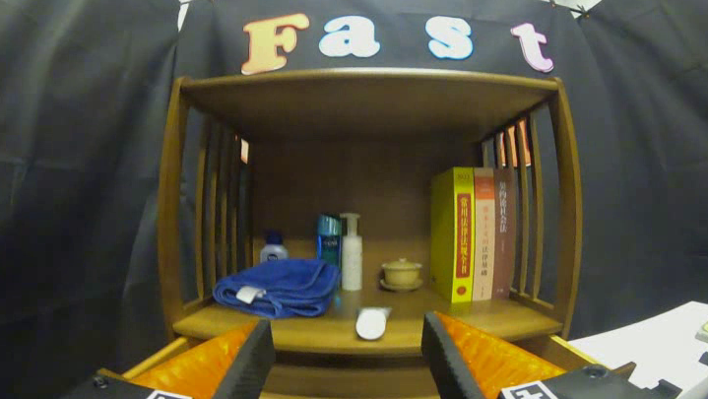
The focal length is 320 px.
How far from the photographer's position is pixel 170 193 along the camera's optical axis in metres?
0.419

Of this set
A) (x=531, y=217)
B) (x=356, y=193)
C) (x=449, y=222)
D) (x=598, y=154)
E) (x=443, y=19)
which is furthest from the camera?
(x=443, y=19)

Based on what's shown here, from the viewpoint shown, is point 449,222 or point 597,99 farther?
point 597,99

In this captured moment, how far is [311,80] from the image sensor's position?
1.465 ft

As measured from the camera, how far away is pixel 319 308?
1.664 feet

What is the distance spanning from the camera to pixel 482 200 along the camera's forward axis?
1.973 feet

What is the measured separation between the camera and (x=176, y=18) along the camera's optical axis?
1.186 meters

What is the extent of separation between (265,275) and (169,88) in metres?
1.145

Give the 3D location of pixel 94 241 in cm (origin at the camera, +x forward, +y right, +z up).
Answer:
(71.9, -76.9, -15.0)

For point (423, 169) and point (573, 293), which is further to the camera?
point (423, 169)

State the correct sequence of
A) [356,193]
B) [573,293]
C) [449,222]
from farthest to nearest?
[356,193] > [449,222] > [573,293]

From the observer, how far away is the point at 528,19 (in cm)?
111.6

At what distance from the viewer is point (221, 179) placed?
2.006 feet

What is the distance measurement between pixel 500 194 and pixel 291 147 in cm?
52.4

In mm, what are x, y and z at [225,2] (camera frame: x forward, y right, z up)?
(1246, -643, 1147)

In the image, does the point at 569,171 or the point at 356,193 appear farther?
the point at 356,193

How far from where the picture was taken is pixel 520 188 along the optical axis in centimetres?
58.8

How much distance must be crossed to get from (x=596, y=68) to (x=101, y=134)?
199.0 centimetres

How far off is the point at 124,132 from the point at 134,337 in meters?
0.809

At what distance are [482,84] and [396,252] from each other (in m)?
0.503

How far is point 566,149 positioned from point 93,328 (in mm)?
1229

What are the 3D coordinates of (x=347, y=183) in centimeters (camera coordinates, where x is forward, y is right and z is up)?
(80.6, -1.7, 4.5)

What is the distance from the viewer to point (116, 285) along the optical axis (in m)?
0.782
